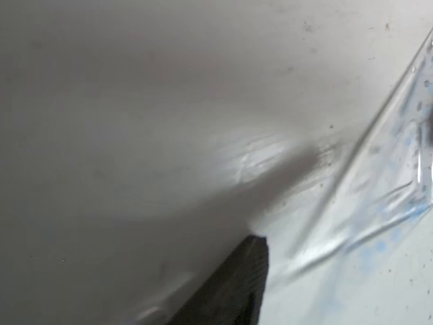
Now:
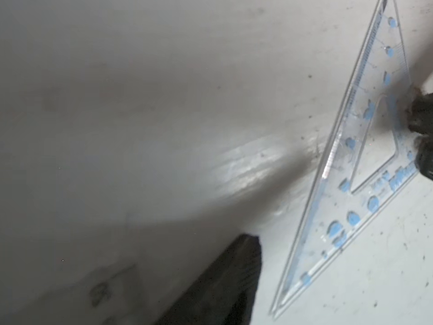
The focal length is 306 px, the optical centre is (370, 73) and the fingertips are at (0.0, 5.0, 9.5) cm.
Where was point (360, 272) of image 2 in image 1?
[367, 308]
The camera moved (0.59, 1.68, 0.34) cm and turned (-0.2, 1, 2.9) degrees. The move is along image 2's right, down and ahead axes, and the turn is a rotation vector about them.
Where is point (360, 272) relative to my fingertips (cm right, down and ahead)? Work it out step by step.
In image 1: (367, 308)
Lens distortion: small
With the camera's turn undone = (367, 308) rotated by (0.2, -1, -2.9) degrees = (374, 306)
Shift in y = 306 - 272 = 34 px
Pixels from centre = 306 - 73 = 233 px
Depth = (focal length · move down - pixels from centre · move ahead) / shift = (306 · 1.68 - 233 · 0.34) / 34 = (514.08 - 79.22) / 34 = 434.86 / 34 = 12.8 cm
Right of the camera ≈ -0.4 cm
Down from the camera ≈ 7.8 cm
Offset = (right, down, depth) - fingertips = (-0.4, 7.8, 12.8) - (0.0, 5.0, 9.5) = (-0.4, 2.8, 3.3) cm
Would closing now pinch that exact spot? no
